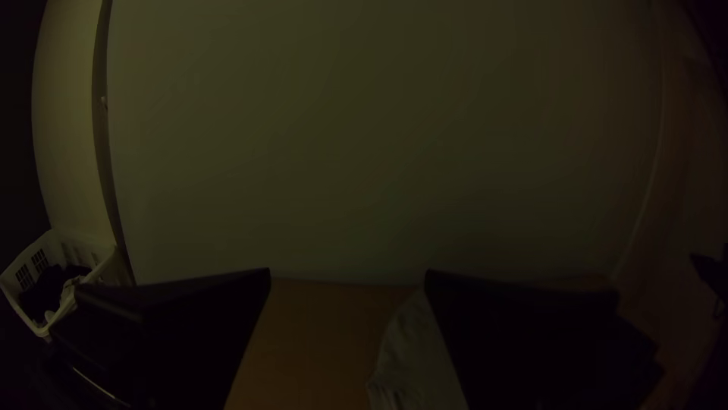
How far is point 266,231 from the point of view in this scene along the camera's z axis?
1.757ft

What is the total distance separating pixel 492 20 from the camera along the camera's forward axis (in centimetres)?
37.0

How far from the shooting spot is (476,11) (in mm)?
364

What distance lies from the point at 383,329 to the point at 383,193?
0.264 m

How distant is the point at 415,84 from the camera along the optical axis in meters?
0.429

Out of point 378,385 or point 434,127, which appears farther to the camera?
point 434,127

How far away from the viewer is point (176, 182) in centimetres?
48.3

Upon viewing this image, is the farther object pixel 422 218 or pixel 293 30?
pixel 422 218

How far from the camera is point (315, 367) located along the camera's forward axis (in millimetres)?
367

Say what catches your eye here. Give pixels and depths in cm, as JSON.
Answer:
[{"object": "shirt", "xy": [412, 357], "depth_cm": 38.3}]

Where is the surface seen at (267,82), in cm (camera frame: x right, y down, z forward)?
(-14.4, -22.6, 41.9)

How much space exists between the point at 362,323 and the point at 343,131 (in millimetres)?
362

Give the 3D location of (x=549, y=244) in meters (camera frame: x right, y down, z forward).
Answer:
(0.571, 0.104, 0.576)

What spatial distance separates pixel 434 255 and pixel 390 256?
104 mm

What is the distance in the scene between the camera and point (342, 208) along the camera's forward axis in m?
0.522

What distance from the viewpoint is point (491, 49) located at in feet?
1.298

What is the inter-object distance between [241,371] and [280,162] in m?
0.380
